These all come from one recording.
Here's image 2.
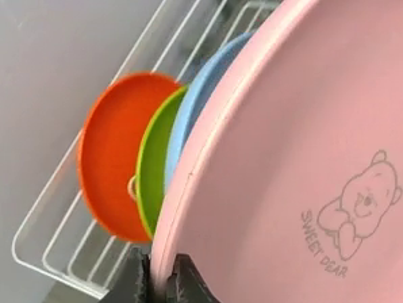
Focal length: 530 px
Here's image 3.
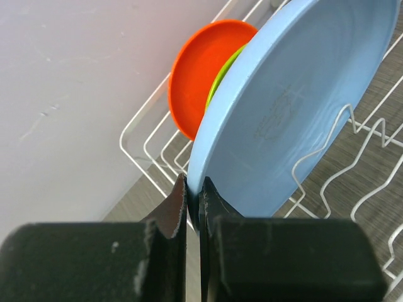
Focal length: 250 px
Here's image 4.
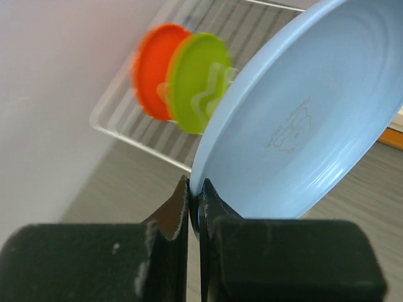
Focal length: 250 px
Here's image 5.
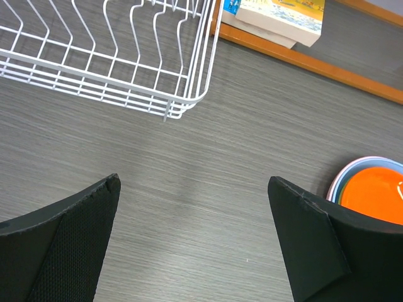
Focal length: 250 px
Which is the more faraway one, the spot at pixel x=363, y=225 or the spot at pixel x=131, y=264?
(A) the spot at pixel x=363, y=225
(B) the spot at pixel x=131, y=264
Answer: (B) the spot at pixel x=131, y=264
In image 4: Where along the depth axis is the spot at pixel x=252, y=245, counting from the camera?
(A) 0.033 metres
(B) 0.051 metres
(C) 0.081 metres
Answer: (A) 0.033 metres
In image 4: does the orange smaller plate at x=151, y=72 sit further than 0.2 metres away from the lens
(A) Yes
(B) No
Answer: (A) Yes
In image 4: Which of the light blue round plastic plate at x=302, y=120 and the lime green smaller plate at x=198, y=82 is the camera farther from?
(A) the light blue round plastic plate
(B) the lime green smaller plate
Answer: (B) the lime green smaller plate
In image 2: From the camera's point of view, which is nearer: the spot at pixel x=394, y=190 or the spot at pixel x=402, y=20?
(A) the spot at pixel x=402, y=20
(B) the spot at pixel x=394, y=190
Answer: (A) the spot at pixel x=402, y=20
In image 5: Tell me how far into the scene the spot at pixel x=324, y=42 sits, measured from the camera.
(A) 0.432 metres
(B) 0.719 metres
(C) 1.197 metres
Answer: (A) 0.432 metres
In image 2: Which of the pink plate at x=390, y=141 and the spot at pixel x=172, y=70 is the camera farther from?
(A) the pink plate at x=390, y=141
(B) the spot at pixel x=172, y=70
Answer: (B) the spot at pixel x=172, y=70
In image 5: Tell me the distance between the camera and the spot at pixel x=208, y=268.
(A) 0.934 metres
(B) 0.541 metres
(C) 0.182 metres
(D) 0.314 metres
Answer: (D) 0.314 metres
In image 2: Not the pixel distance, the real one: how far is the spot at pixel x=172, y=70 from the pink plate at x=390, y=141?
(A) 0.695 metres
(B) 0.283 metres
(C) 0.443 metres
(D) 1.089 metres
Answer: (C) 0.443 metres
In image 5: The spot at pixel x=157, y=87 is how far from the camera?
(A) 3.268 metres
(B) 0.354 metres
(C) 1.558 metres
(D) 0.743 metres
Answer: (B) 0.354 metres
